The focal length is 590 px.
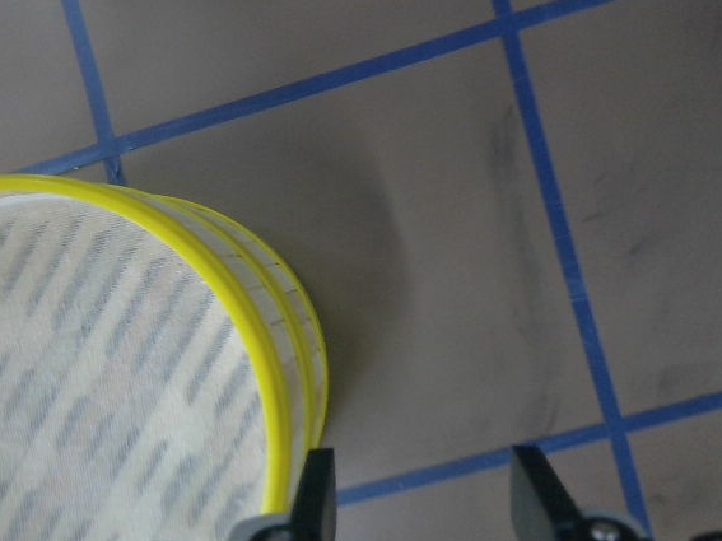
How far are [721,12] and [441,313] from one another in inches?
8.99

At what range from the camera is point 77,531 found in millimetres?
269

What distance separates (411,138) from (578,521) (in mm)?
252

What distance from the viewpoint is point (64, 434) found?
269mm

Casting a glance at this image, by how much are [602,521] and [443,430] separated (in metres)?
0.231

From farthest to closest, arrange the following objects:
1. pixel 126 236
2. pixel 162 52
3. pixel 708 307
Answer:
pixel 162 52 > pixel 708 307 > pixel 126 236

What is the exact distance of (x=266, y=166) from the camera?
342mm

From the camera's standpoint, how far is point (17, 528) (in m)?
0.271

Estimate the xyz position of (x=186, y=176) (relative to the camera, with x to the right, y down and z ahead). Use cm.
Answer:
(-10.2, -5.5, 34.7)

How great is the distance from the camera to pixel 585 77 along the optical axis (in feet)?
1.059

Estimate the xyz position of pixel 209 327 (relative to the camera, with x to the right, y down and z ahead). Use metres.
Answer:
(-0.066, 0.025, 0.260)

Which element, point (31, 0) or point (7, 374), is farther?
point (31, 0)

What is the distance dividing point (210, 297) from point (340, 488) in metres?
0.153

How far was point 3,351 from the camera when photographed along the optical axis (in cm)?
26.9

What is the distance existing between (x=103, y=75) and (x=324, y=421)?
0.241 meters

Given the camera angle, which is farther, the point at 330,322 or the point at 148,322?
the point at 330,322

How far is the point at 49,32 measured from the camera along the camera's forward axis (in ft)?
1.155

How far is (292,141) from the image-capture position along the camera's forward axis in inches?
13.39

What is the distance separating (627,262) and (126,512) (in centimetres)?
28.3

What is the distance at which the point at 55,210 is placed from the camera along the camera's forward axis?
0.857 ft

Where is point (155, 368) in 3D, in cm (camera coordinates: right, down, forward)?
(-9.0, 4.3, 26.4)

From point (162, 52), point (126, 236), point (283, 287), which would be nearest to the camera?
point (126, 236)

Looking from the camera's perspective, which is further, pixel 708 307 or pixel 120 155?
pixel 120 155
